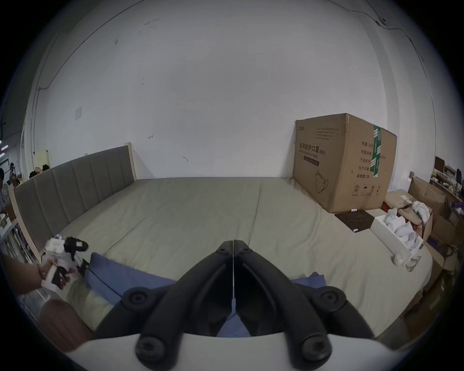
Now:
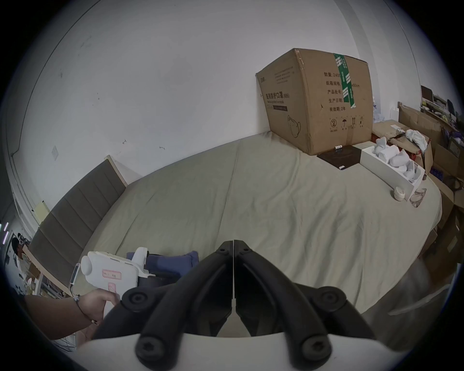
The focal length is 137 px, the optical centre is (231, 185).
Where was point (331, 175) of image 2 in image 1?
[345, 235]
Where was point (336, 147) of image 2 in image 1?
[352, 210]
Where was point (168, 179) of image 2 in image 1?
[184, 192]
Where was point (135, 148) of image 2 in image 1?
[159, 148]
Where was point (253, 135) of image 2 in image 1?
[276, 177]
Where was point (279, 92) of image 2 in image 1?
[316, 147]
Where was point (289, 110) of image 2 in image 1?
[320, 166]
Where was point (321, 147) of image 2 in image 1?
[339, 208]
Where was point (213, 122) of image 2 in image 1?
[243, 152]
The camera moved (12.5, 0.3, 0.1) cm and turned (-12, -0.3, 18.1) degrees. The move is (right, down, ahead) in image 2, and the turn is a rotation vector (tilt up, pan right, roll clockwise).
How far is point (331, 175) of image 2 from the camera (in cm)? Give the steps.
Same point in image 1: (345, 235)
Lens distortion: too large to triangulate
Depth ≈ 41.9 cm
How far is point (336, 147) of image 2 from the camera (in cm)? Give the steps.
Same point in image 1: (352, 210)
Lens distortion: too large to triangulate
Depth ≈ 54.9 cm
